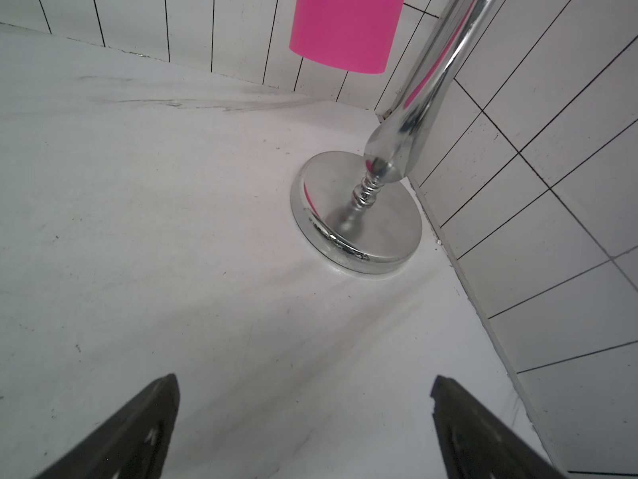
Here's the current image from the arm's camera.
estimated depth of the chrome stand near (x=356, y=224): 10.3 in
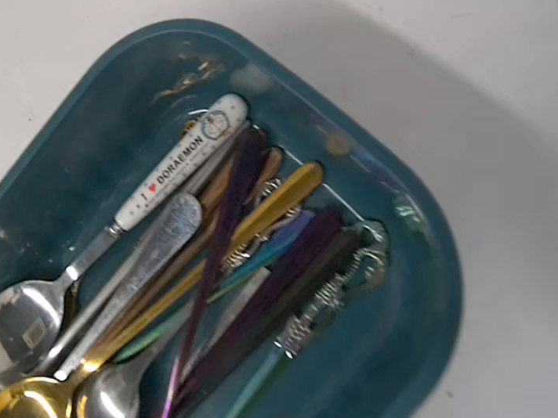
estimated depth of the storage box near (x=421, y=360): 6.9 in
